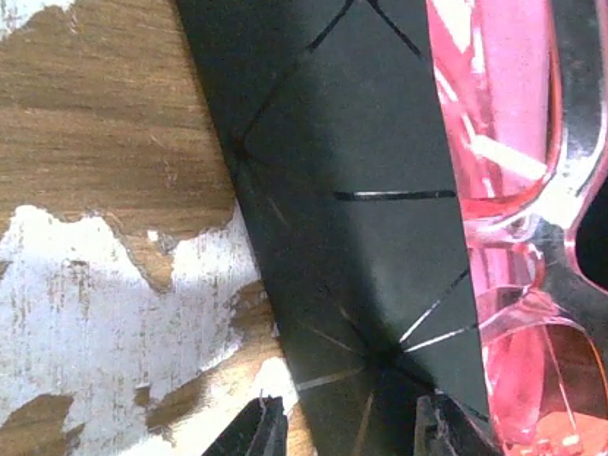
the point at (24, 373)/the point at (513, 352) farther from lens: The point at (513, 352).
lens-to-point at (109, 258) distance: 8.6 cm.
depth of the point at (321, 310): 9.2 cm.
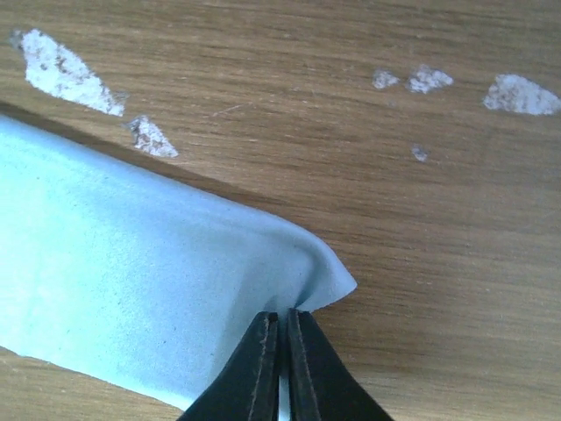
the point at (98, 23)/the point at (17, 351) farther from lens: The point at (17, 351).
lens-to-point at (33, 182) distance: 8.8 cm.
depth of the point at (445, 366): 9.7 cm.
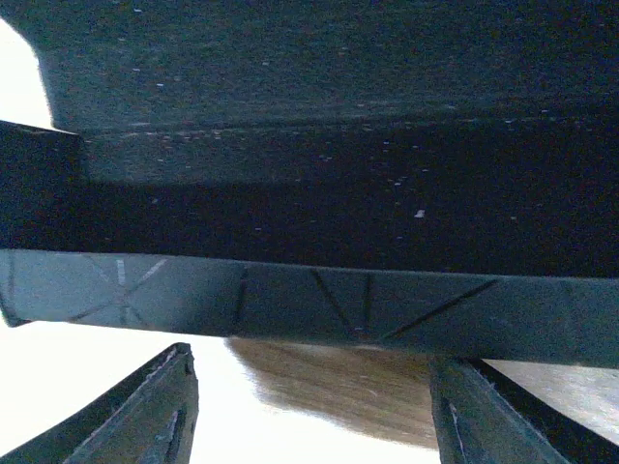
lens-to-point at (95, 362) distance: 11.7 cm.
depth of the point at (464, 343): 6.9 cm.
